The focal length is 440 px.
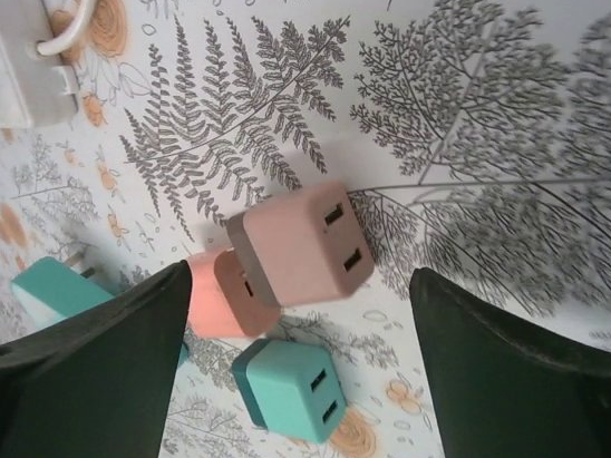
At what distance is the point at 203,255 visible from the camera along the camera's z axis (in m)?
0.210

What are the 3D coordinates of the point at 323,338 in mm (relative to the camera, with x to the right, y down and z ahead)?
(9, 51, 207)

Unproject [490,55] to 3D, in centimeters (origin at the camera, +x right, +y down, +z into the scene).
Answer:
(5.0, -4.7, 11.7)

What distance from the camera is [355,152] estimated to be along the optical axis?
0.507ft

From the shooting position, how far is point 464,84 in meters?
0.124

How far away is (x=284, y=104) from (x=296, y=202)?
0.042 m

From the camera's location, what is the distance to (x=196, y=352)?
291mm

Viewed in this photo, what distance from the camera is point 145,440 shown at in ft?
0.358

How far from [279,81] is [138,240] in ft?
0.530

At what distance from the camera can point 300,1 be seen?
0.469ft

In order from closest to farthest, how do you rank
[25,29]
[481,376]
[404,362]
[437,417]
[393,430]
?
1. [481,376]
2. [437,417]
3. [404,362]
4. [393,430]
5. [25,29]

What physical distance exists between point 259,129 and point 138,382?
108mm

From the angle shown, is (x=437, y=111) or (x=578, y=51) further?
(x=437, y=111)

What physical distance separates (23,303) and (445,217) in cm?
30.6

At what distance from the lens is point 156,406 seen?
0.117m

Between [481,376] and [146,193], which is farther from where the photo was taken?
[146,193]

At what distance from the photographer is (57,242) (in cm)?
36.4

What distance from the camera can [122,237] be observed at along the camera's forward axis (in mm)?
289

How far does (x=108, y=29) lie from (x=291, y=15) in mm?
113

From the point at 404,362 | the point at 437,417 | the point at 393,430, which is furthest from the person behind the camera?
the point at 393,430

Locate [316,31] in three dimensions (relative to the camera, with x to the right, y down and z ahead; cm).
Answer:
(0.4, -6.6, 14.4)

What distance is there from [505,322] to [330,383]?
0.418 feet

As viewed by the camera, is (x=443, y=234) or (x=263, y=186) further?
(x=263, y=186)
